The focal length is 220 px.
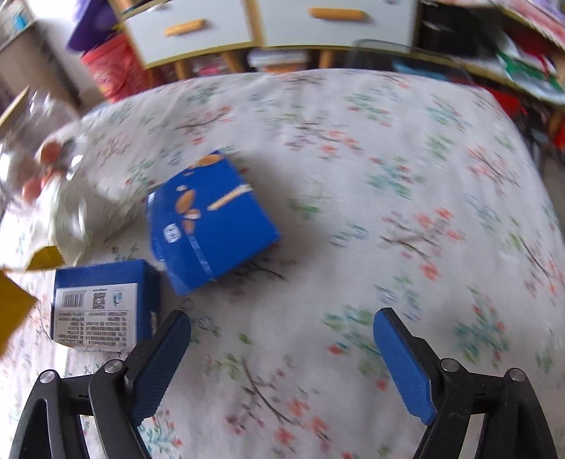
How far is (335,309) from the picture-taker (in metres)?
0.139

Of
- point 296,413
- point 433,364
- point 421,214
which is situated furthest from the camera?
point 421,214

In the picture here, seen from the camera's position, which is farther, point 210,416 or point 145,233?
point 145,233

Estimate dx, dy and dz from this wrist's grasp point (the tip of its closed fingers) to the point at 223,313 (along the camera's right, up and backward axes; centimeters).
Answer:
(-3.9, -1.6, -2.0)

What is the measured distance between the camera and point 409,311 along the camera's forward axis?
12.9 cm

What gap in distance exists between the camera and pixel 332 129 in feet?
0.608

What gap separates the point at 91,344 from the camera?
0.112m

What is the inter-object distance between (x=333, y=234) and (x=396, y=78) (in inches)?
7.70

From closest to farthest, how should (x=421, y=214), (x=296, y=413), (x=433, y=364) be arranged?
(x=433, y=364) < (x=296, y=413) < (x=421, y=214)

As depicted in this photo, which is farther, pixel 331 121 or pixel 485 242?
pixel 331 121

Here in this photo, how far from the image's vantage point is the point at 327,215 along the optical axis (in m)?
0.162

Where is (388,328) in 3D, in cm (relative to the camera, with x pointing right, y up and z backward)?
(4.6, -4.0, -9.0)

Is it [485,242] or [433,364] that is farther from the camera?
[485,242]

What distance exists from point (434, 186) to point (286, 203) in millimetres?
122

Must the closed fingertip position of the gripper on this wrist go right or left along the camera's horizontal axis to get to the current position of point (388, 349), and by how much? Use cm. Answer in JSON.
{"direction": "right", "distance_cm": 4.5}

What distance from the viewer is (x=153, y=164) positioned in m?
0.194

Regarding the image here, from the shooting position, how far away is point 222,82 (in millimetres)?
226

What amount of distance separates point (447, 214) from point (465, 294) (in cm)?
6.2

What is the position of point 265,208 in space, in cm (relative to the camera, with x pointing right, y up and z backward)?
(-1.1, 1.9, -16.5)

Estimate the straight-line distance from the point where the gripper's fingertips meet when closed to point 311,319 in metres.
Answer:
0.025

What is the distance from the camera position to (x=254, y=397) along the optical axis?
12.2 cm

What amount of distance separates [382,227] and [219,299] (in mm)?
122

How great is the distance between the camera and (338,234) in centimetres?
15.9

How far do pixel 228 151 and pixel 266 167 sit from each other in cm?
3.9

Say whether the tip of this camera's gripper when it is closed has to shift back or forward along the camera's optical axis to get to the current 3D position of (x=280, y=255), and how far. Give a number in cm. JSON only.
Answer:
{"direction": "forward", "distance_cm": 3.1}

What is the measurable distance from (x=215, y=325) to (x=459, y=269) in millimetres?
173

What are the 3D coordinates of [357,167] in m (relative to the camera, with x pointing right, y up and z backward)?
(0.059, 0.051, -0.172)
